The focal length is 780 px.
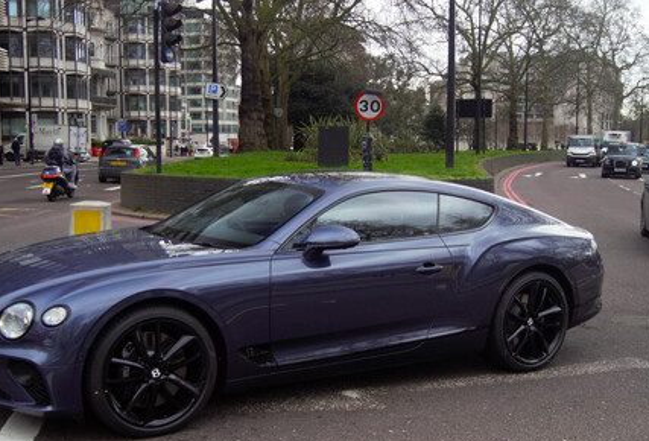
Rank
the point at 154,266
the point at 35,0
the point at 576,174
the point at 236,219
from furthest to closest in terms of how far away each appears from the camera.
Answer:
the point at 35,0
the point at 576,174
the point at 236,219
the point at 154,266

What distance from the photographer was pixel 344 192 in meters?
5.08

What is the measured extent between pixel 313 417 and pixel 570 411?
5.25 ft

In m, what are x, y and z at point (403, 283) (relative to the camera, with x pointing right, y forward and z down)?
(0.50, 5.02, 0.40)

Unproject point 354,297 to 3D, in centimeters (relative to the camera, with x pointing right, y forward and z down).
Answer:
(19, 480, 47)

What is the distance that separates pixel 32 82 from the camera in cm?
7154

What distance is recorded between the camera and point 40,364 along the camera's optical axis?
388 cm

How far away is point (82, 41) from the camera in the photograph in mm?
75145

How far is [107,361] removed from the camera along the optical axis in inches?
158

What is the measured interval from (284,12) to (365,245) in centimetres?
2582

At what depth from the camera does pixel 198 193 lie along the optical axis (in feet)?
51.1

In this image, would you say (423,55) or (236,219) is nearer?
(236,219)

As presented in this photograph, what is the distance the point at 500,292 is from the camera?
18.0 feet

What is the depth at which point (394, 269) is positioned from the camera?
4983 millimetres

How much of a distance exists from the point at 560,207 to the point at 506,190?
6.61m

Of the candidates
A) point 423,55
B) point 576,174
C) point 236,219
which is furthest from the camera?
point 576,174

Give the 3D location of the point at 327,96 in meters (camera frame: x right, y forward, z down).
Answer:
(0.20, 55.21, -8.74)

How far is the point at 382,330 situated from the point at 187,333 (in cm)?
133

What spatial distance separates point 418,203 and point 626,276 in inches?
219

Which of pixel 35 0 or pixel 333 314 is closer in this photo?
pixel 333 314

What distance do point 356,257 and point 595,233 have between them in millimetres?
10737

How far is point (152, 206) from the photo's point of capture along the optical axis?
16.7 meters
